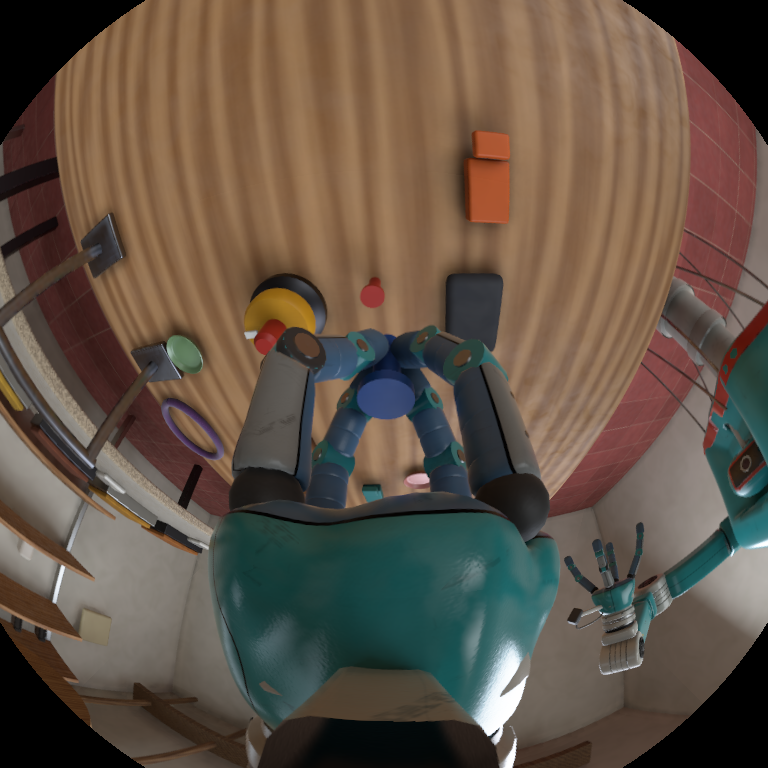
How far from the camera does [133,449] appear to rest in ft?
7.177

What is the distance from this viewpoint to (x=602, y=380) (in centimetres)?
33.1

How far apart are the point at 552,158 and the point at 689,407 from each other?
2.882 metres

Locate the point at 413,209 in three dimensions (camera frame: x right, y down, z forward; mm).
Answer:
(27, -158, 211)

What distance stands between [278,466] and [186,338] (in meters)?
0.354

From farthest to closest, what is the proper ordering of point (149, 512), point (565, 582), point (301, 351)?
point (565, 582) > point (149, 512) > point (301, 351)

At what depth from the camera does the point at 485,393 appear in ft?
0.201

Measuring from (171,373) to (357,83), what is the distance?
1.461 feet

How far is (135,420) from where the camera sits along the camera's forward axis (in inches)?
71.93

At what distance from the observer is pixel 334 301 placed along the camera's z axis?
27.7cm

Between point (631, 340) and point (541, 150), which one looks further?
point (631, 340)

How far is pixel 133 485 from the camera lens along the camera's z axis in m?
0.844

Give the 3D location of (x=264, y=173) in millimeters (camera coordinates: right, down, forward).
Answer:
(-111, -196, 183)

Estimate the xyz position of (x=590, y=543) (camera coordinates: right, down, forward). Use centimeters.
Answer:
(275.9, 213.1, 245.3)

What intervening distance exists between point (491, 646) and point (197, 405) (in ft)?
1.684

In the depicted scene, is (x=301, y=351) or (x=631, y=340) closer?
(x=301, y=351)

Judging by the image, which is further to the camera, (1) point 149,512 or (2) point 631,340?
(1) point 149,512

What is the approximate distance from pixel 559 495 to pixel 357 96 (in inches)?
131.87

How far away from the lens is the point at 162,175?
0.162 meters

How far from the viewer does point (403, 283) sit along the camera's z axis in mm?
261

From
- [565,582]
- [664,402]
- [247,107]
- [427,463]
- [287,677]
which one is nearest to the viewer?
[287,677]

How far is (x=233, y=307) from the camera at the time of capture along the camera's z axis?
28.0 centimetres

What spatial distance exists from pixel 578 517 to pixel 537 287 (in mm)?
4076
